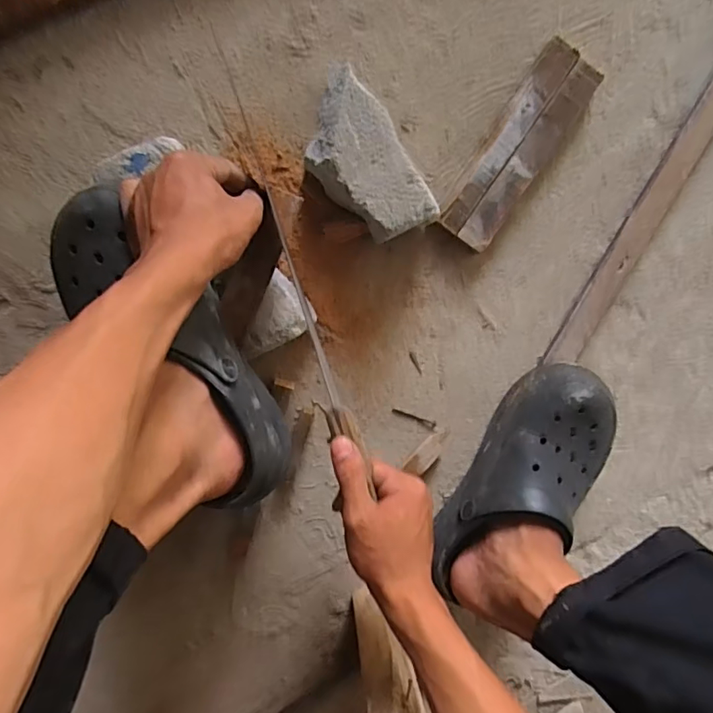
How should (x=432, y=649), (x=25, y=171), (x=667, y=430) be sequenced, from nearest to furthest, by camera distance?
(x=432, y=649)
(x=25, y=171)
(x=667, y=430)

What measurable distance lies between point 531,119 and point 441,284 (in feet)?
0.58

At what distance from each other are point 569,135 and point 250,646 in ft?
2.10

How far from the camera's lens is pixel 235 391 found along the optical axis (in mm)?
398

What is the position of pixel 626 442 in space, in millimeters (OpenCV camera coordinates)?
(302, 96, 593)

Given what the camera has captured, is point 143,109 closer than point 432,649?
No

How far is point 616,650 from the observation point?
1.315ft

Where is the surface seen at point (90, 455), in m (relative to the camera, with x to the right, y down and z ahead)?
(-0.110, 0.041, 0.218)

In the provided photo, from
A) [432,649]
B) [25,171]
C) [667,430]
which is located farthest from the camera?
[667,430]

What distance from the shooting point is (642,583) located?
1.394 ft

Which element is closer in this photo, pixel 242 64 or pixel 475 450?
pixel 242 64

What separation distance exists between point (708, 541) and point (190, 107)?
28.98 inches

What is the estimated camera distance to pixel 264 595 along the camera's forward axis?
585 mm

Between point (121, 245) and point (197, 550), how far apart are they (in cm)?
33.5

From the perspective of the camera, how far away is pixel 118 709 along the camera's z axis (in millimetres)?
590

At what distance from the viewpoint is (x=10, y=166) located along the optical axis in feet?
1.65

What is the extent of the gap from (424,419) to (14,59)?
1.718 feet

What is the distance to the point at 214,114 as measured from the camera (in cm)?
51.4

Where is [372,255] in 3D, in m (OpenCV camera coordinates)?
(0.017, -0.103, 0.542)

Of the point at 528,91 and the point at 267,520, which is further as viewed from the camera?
the point at 267,520

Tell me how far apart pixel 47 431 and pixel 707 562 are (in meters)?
0.48

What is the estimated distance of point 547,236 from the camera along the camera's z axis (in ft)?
1.81

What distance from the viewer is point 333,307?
54.5 cm
